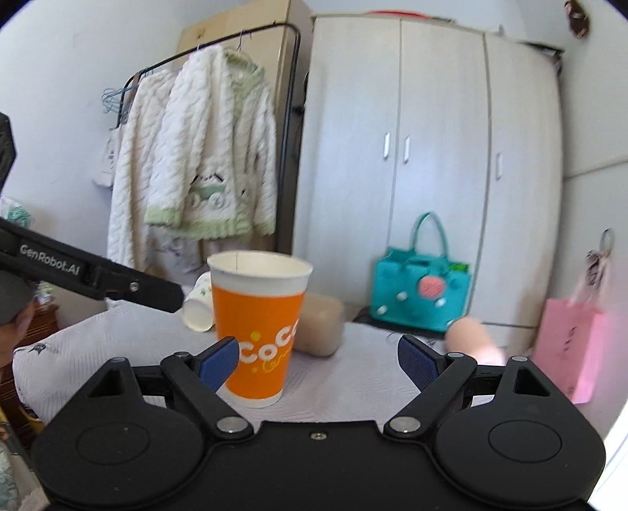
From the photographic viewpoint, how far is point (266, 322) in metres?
0.225

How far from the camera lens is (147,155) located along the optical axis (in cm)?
84.5

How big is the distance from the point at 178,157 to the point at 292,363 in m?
0.636

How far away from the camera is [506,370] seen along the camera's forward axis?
0.250 feet

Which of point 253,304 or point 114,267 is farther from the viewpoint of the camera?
point 253,304

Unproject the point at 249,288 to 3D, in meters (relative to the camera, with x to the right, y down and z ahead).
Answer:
(-0.049, 0.010, 0.213)

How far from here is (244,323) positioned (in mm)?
223

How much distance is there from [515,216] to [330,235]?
2.364 feet

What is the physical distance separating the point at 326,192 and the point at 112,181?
0.997m

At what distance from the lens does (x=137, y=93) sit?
0.739 meters

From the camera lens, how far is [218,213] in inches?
32.12

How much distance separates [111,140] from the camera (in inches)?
41.10

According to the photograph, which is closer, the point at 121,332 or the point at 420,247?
the point at 121,332

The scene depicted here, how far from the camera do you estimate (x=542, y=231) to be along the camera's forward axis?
87.3 centimetres

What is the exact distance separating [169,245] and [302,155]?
0.779 metres

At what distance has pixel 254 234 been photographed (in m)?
1.145

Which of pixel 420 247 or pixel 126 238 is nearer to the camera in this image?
pixel 126 238

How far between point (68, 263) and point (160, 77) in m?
1.072

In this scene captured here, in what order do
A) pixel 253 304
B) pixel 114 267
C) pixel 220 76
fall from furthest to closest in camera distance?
pixel 220 76 > pixel 253 304 > pixel 114 267

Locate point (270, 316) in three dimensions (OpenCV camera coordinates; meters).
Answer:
(-0.035, 0.032, 0.224)

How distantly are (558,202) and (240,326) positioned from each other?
123.0 cm

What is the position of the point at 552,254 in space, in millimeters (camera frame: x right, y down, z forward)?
(943, -81, 879)

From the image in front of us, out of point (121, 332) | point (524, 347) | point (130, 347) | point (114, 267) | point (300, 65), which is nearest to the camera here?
point (114, 267)
